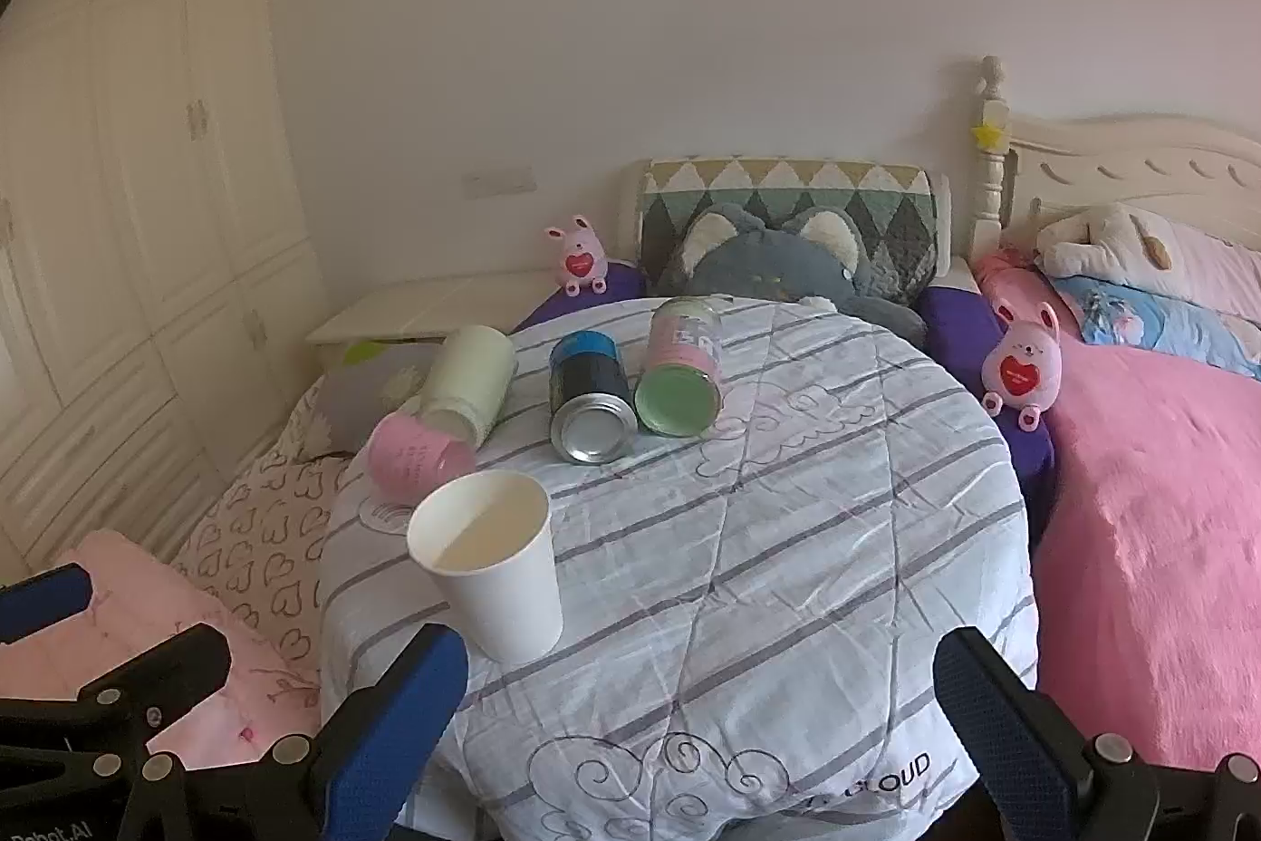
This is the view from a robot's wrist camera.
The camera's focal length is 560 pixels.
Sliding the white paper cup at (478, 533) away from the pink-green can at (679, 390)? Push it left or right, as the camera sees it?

Left

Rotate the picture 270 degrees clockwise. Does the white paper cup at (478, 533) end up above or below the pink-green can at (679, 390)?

Below

